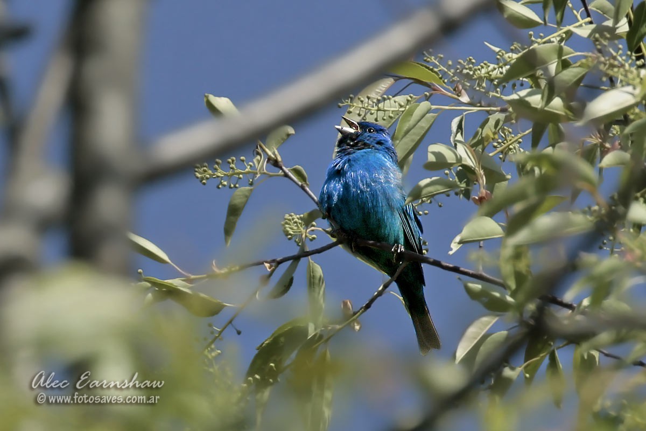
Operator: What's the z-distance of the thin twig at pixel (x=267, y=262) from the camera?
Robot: 23.1 inches
